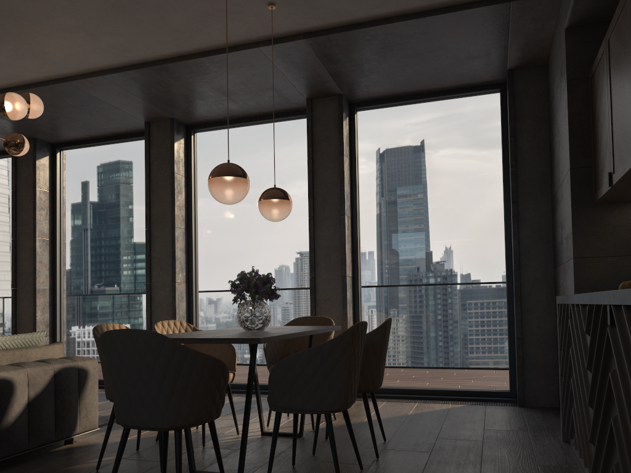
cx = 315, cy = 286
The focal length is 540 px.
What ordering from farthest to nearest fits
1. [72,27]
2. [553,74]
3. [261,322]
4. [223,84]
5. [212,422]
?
[223,84]
[553,74]
[72,27]
[261,322]
[212,422]

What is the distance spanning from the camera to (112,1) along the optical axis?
12.4 ft

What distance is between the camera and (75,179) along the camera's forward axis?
22.0 ft

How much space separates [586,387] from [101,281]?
18.3 feet

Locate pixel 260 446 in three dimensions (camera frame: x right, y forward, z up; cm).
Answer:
(-36, 358, -106)

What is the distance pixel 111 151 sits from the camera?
6564 millimetres

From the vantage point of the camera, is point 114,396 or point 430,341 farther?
point 430,341

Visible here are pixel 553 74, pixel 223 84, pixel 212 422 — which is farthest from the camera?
pixel 223 84

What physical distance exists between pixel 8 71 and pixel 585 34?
468cm

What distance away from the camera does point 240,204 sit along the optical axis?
19.7 feet

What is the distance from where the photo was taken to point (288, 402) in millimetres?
2707

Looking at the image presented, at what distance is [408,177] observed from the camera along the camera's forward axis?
17.8 ft

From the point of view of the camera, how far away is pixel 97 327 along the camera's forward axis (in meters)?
3.24

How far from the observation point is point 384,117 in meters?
5.53

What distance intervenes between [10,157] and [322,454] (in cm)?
607

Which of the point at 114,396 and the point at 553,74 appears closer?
the point at 114,396

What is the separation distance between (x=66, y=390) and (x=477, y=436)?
9.11ft

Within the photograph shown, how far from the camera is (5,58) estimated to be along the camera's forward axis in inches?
180

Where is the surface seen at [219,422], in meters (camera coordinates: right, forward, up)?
(-0.77, 4.35, -1.09)

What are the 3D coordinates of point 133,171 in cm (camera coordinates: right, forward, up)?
(-216, 646, 136)

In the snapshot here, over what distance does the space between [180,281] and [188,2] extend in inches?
117

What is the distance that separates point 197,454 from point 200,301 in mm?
2897

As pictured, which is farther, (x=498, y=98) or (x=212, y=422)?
(x=498, y=98)
